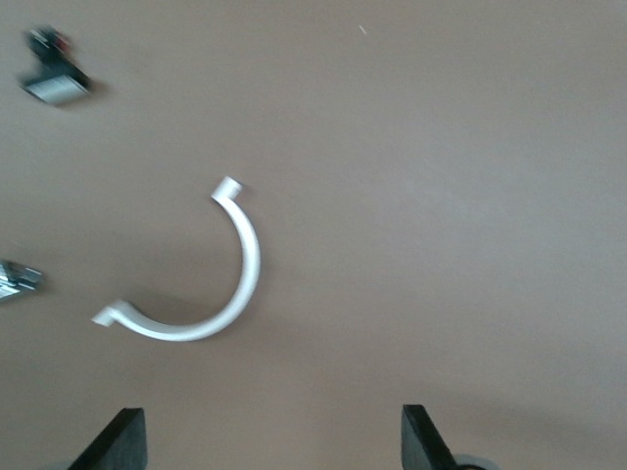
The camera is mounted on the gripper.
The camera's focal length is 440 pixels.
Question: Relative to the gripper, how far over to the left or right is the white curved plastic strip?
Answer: left 17.0 centimetres

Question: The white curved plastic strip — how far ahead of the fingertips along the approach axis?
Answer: 26.4 centimetres

